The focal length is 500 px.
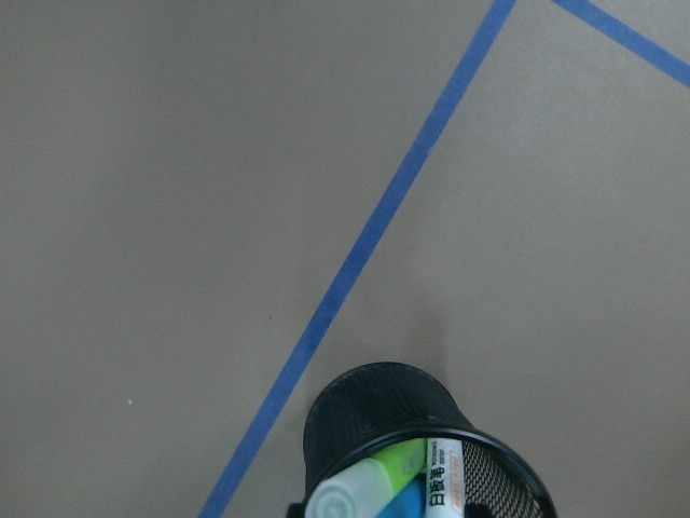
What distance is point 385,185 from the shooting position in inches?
9.81

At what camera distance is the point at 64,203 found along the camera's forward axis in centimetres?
23.8

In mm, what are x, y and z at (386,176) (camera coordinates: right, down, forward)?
(21, -41, 249)

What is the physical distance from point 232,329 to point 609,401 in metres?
0.200

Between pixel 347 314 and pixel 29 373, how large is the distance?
0.514 ft

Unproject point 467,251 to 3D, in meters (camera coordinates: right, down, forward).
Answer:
(0.062, -0.003, 0.254)

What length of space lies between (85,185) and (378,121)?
0.146 metres

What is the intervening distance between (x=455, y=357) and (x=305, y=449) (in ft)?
0.286

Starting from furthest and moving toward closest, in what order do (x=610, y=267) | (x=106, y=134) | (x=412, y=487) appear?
(x=610, y=267), (x=106, y=134), (x=412, y=487)

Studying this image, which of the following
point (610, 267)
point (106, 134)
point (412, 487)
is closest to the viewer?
point (412, 487)

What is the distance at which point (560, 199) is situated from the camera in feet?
0.839

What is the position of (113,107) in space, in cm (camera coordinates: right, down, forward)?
(-11.1, -7.2, 23.8)

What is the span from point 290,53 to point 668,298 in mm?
233

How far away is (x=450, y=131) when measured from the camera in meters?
0.251

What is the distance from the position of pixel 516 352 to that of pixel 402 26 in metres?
0.175

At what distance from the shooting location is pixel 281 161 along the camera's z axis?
9.65 inches

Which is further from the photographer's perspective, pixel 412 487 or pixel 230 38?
pixel 230 38

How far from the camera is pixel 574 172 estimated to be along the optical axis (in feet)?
0.839

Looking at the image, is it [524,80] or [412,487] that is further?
[524,80]

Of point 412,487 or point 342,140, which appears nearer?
point 412,487

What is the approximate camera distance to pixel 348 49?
0.805 ft

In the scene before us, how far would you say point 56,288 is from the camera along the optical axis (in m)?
0.239

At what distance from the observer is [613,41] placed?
0.255 meters
